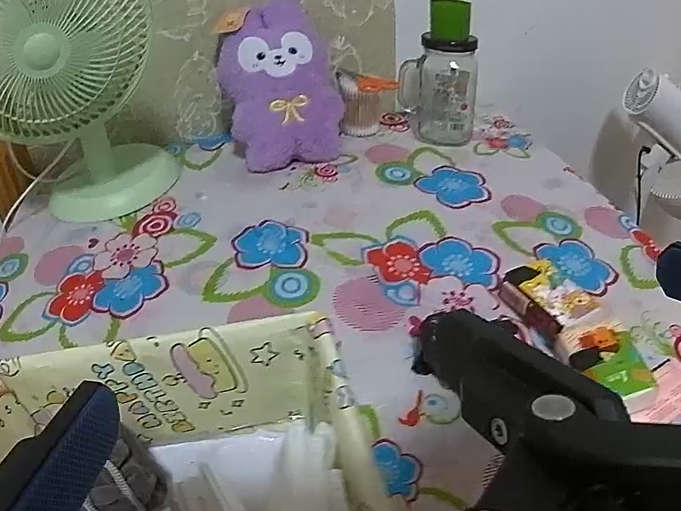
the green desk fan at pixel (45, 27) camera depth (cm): 35.0
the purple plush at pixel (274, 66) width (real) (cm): 12.6
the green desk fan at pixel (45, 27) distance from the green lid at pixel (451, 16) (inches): 17.5
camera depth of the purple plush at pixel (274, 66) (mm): 549
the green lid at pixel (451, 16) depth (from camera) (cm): 52.4
